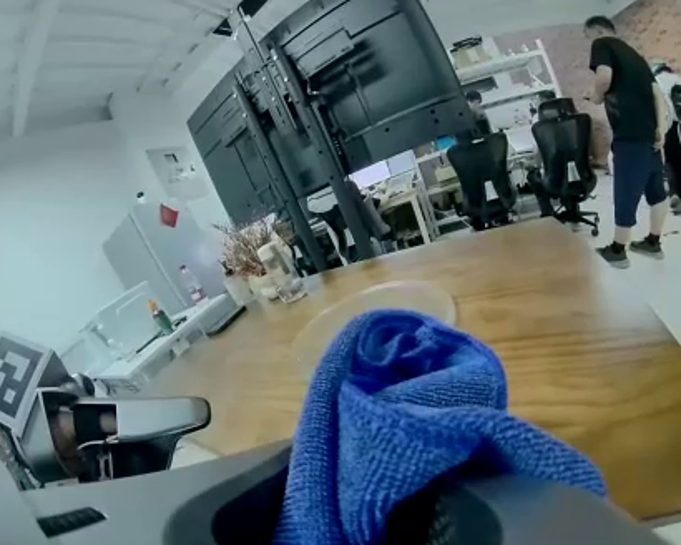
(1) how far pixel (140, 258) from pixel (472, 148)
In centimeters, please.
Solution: 252.2 cm
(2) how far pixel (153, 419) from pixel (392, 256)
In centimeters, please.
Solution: 59.1 cm
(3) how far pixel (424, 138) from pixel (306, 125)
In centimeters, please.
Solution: 36.8 cm
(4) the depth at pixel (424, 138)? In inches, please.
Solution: 28.5 in
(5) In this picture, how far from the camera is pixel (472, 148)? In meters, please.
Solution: 1.790 m
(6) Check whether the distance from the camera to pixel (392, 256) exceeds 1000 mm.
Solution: no
